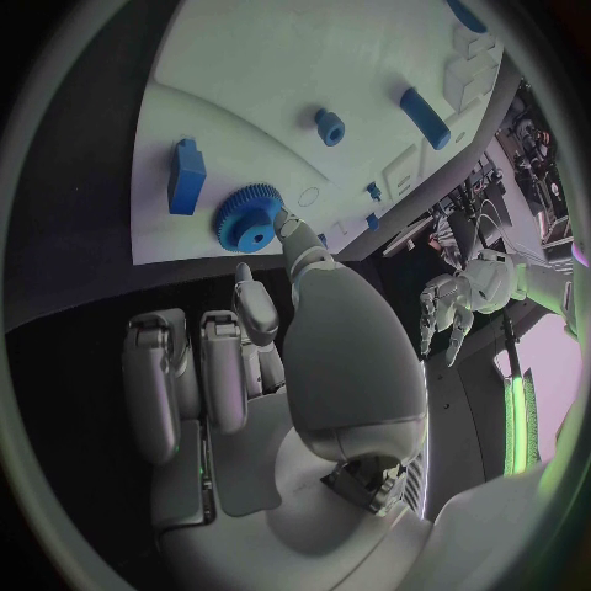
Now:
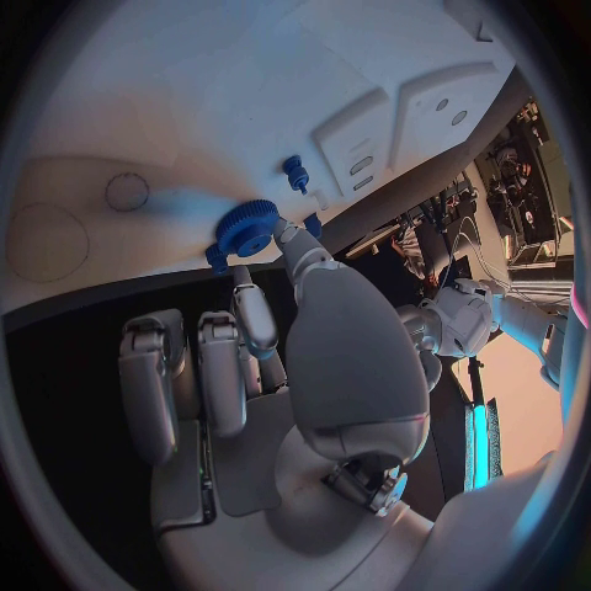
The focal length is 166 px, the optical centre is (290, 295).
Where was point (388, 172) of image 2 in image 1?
[419, 179]
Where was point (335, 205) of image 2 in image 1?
[387, 205]
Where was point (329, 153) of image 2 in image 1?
[390, 179]
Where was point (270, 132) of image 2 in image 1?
[368, 173]
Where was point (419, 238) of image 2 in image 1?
[452, 227]
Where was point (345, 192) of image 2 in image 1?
[393, 198]
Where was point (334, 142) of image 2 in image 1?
[393, 174]
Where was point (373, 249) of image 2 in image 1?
[409, 244]
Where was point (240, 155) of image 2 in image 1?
[354, 183]
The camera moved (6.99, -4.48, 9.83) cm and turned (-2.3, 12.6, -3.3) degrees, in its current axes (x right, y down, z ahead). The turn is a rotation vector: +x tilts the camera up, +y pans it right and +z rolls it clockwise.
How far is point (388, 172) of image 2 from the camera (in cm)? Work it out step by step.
Same point in image 1: (419, 179)
Lens distortion: too large to triangulate
Depth by eye ≈ 16.5 cm
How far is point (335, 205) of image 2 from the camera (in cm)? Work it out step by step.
Same point in image 1: (387, 205)
Lens distortion: too large to triangulate
Depth by eye ≈ 20.4 cm
